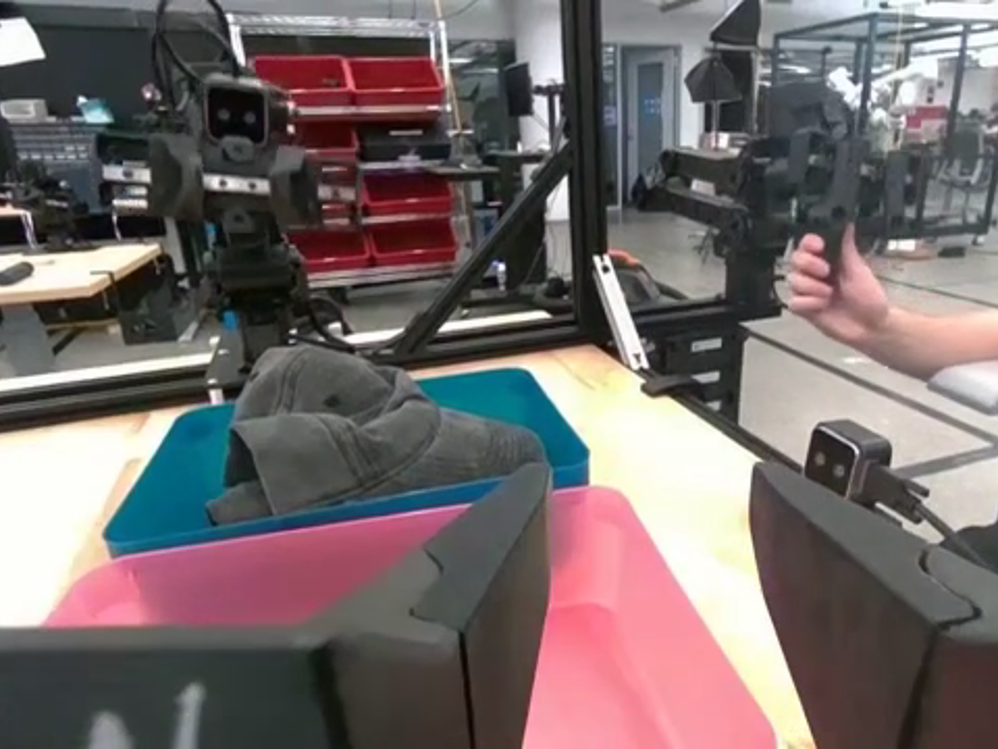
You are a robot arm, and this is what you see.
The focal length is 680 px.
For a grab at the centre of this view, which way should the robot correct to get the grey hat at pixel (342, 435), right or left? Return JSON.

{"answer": "left"}

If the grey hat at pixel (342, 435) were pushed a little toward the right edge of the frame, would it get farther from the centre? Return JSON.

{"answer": "no"}

